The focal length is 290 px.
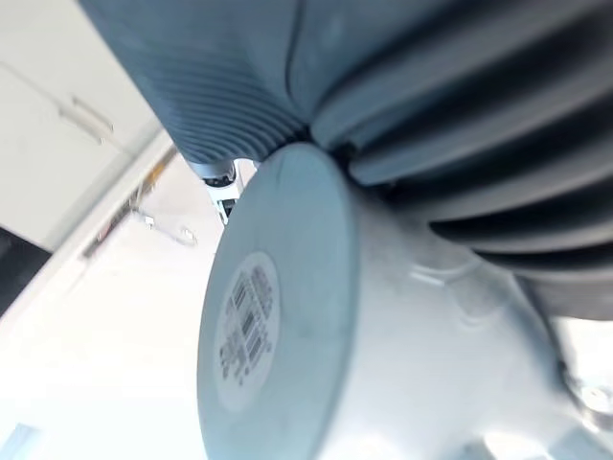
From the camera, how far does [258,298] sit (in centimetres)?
7.5

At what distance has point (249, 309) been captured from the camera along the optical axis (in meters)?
0.077

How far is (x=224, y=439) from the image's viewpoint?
0.244ft

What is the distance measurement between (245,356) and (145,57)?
74 mm

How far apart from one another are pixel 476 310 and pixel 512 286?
0.034ft

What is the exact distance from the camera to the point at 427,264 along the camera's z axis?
64mm

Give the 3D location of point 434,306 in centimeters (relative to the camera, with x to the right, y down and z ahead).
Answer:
(2.6, 1.5, 6.3)

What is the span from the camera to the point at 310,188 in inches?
2.72

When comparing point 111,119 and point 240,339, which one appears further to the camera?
point 111,119

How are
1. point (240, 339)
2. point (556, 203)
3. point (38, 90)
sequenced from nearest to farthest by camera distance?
point (556, 203) < point (240, 339) < point (38, 90)

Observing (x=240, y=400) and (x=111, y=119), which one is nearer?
(x=240, y=400)

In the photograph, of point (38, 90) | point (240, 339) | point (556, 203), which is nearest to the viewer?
point (556, 203)

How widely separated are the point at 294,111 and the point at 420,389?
6.8 cm

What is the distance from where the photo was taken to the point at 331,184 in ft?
0.209

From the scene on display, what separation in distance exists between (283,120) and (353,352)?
0.058 metres

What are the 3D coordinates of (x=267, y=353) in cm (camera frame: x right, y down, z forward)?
(-1.1, 2.7, 6.9)

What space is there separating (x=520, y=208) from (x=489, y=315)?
0.087 ft

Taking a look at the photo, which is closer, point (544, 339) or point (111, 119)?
point (544, 339)

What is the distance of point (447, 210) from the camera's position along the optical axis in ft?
0.197

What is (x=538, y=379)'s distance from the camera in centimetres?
7.3

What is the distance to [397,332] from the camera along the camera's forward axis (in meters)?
0.058

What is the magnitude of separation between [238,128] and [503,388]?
94mm

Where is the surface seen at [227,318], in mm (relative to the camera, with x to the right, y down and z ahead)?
(-26, 23, 84)
